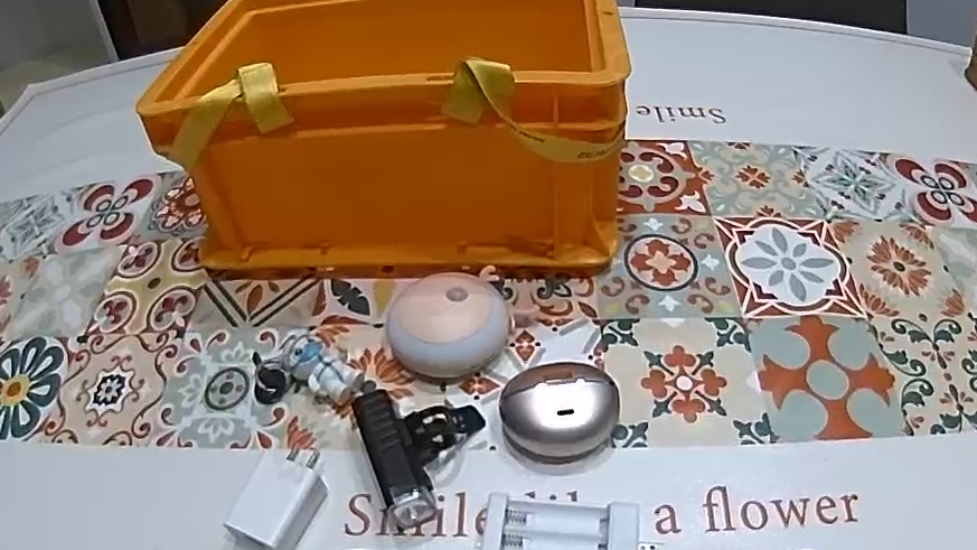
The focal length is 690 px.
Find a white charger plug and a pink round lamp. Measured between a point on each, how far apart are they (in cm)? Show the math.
White charger plug: pixel (279, 505), depth: about 33.7 cm
Pink round lamp: pixel (447, 324), depth: about 39.0 cm
Offset in the image plane: about 12.6 cm
Depth offset = 39.0 - 33.7 = 5.3 cm
Total distance = sqrt(offset in the image plane^2 + depth offset^2) = sqrt(12.6^2 + 5.3^2) = 13.7 cm
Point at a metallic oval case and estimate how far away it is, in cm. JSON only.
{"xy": [562, 413], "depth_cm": 35.2}
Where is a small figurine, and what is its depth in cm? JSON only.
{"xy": [318, 371], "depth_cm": 39.4}
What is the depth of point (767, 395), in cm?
38.0
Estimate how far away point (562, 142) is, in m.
0.358
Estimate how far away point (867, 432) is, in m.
0.358
